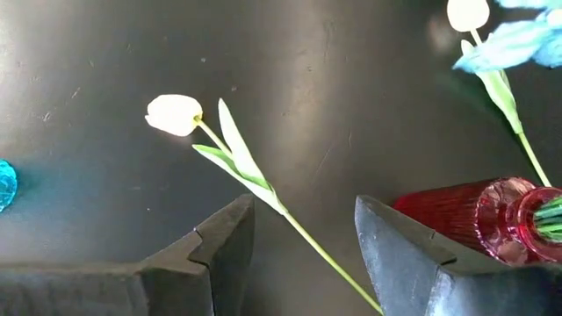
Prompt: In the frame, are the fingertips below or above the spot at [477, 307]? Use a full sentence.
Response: The fingertips appear above the spot at [477, 307] in the frame.

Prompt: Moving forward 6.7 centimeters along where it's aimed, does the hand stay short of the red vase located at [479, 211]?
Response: Nope

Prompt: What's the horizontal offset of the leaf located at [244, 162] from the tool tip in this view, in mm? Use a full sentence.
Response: With respect to the gripper tips, the lateral displacement of the leaf located at [244, 162] is 45 millimeters to the left.

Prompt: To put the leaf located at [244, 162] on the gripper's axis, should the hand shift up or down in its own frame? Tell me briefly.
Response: Shift down.

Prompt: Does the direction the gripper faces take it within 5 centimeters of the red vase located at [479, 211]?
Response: Nope

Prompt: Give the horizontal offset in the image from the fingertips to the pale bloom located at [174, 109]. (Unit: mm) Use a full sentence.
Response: Seen from the wrist camera, the pale bloom located at [174, 109] is offset from the fingertips by 109 millimeters to the left.

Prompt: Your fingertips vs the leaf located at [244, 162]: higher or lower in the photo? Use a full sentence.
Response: In the photo, the fingertips appear lower than the leaf located at [244, 162].

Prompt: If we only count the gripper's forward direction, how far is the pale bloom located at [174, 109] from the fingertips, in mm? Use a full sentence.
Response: Along the tool axis, the pale bloom located at [174, 109] sits beyond the tool tip by 160 millimeters.

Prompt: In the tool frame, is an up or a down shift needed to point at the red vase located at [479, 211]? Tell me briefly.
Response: Move down.

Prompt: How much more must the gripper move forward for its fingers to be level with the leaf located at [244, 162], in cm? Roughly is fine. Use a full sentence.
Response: Moving straight along its axis, the tool tip reaches the level of the leaf located at [244, 162] after 14 centimeters.

